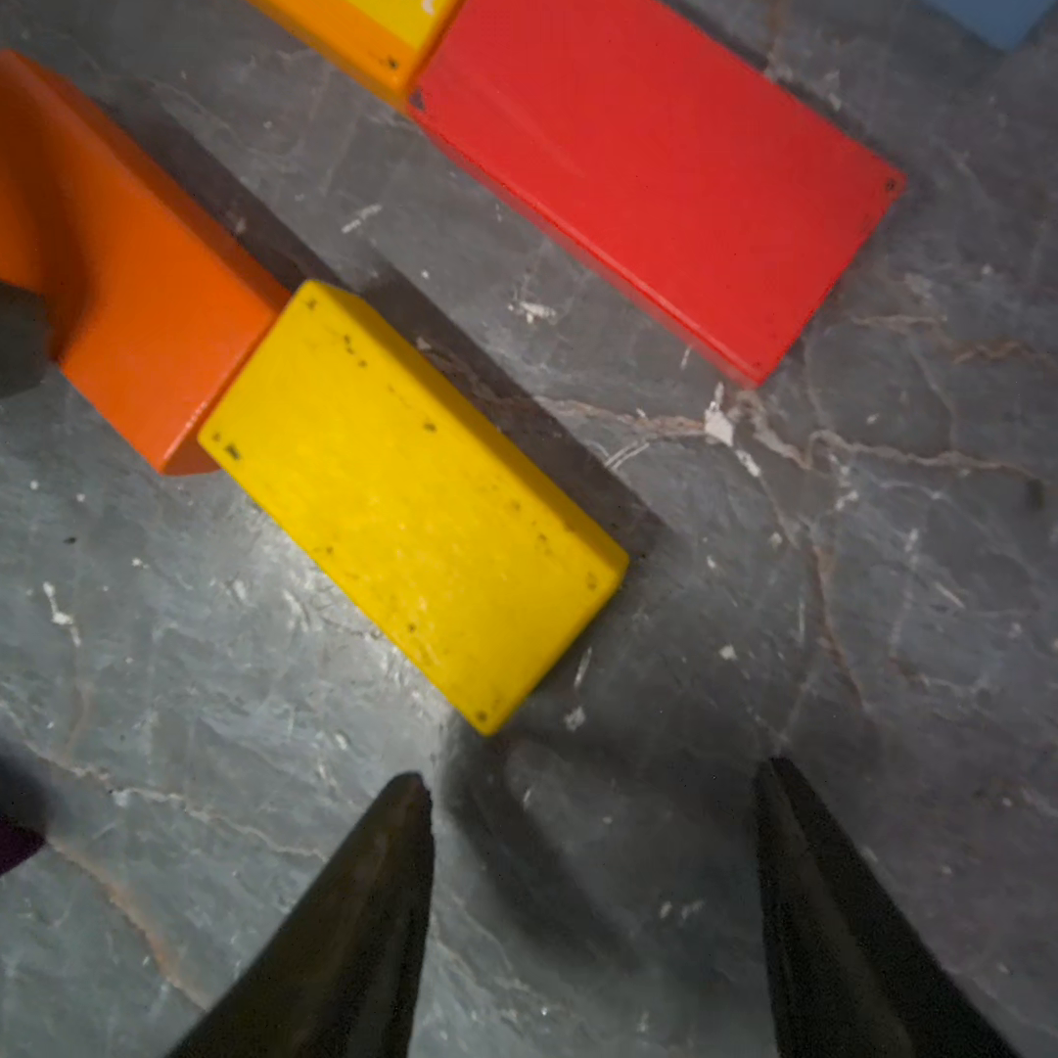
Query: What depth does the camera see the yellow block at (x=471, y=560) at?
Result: 8.9 cm.
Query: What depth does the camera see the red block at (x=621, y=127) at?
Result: 8.4 cm.
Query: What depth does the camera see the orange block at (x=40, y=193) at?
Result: 9.8 cm.
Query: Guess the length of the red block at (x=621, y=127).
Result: 5.9 cm.
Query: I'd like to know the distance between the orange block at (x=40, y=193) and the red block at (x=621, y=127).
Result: 8.7 cm.
